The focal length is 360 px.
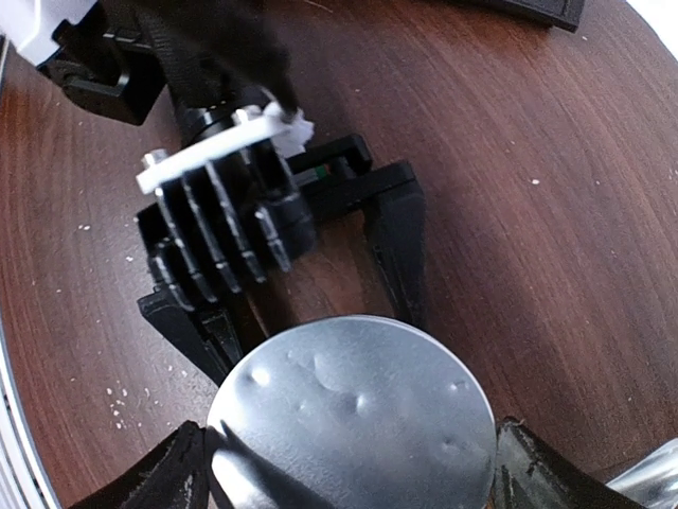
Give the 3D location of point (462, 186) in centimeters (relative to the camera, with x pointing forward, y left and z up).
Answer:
(20.7, -7.1, 4.0)

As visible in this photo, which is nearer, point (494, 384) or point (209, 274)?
point (209, 274)

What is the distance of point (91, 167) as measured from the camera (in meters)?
0.225

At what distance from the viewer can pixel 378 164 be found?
0.696 ft

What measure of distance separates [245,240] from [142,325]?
0.180 meters

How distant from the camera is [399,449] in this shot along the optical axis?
3.39 inches

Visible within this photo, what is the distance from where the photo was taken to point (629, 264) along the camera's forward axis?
7.51 inches

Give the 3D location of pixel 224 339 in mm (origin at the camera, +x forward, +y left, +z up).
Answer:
(158, 56, -41)

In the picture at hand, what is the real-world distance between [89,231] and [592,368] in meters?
0.349

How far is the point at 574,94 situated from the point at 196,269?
0.289 m

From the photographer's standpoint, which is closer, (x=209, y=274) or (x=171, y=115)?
(x=209, y=274)

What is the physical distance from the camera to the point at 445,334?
0.188 m

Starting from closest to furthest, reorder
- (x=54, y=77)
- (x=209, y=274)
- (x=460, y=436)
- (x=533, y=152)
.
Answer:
(x=209, y=274) → (x=460, y=436) → (x=54, y=77) → (x=533, y=152)

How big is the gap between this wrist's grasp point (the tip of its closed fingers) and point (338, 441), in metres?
0.007

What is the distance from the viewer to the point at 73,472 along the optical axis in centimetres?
17.4

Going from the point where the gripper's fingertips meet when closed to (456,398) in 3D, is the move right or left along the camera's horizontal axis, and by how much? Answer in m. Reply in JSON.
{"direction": "right", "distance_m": 0.029}

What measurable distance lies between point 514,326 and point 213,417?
0.166 metres

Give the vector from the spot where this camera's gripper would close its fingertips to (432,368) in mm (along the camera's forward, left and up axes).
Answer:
(0, -22, 23)

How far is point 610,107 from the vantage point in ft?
0.716

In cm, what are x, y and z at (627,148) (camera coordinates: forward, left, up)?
(21.0, -21.9, 8.0)

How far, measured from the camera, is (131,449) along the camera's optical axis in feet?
0.586

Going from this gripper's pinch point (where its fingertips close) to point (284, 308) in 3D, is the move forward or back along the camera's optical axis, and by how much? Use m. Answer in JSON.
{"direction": "forward", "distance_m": 0.104}

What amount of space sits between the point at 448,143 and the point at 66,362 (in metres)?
0.300

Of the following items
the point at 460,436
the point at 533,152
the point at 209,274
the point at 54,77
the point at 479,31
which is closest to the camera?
the point at 209,274

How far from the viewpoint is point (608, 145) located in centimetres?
21.0

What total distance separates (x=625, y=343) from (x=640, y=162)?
0.139m
